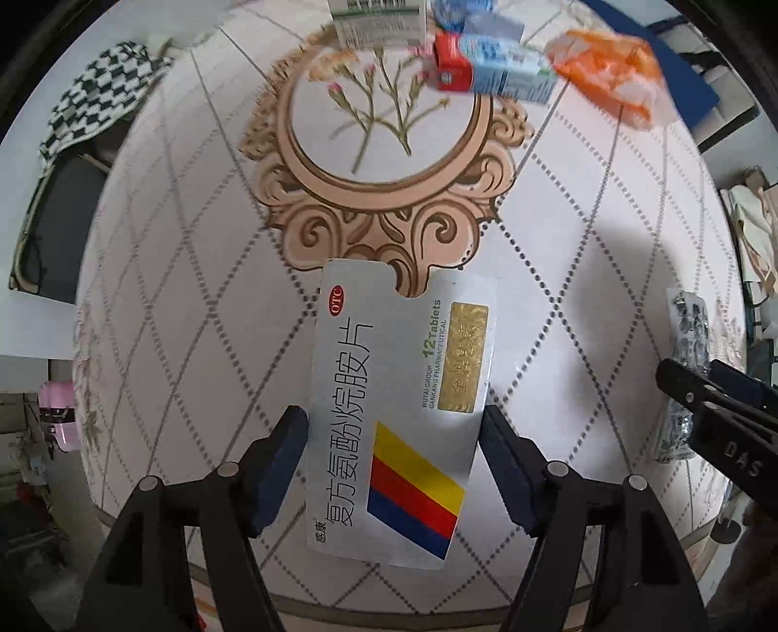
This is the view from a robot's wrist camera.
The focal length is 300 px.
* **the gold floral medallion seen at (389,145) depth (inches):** 7.0
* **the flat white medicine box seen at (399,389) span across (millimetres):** 64
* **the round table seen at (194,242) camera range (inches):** 7.3
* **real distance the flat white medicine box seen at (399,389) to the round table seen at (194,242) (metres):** 0.195
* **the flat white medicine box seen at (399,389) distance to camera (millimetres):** 104
